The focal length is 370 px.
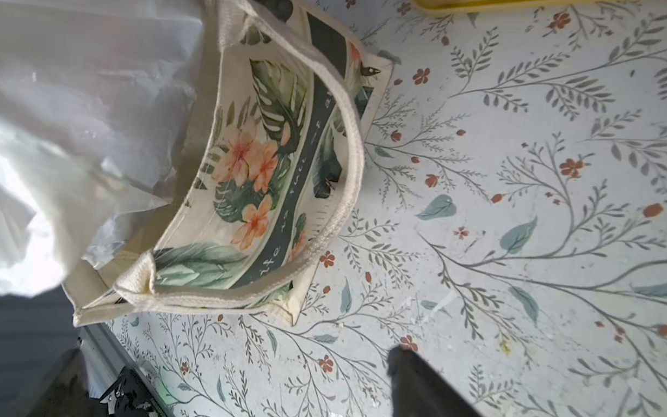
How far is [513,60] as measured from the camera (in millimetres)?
349

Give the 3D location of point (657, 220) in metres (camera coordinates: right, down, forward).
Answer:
(0.199, 0.003, 0.298)

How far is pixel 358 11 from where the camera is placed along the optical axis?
0.438 m

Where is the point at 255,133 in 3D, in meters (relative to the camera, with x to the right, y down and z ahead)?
(-0.050, -0.045, 0.226)

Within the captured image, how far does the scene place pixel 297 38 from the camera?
0.716 ft

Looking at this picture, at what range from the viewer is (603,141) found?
31.5cm

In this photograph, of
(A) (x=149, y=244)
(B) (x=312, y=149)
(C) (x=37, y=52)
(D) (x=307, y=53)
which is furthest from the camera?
(B) (x=312, y=149)

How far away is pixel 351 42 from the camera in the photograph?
350 mm

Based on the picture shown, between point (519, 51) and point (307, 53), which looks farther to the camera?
point (519, 51)

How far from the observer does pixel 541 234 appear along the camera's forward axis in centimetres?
32.7

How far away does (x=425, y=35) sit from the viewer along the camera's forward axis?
39.1 cm

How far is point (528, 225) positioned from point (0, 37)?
1.169ft

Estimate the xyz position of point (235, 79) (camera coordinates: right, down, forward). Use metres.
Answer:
(-0.057, -0.070, 0.200)

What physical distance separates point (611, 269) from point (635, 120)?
9.8 cm

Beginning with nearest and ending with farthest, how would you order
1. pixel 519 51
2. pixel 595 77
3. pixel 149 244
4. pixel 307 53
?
pixel 149 244 < pixel 307 53 < pixel 595 77 < pixel 519 51

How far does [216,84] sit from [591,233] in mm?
278

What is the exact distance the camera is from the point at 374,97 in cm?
40.9

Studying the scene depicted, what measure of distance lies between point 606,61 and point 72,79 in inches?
14.26

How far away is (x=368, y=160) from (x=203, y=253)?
22.5 centimetres

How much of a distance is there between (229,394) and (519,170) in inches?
15.17

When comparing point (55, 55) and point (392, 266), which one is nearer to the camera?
point (55, 55)

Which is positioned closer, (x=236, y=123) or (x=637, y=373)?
(x=236, y=123)

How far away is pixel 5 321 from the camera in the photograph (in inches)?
22.29
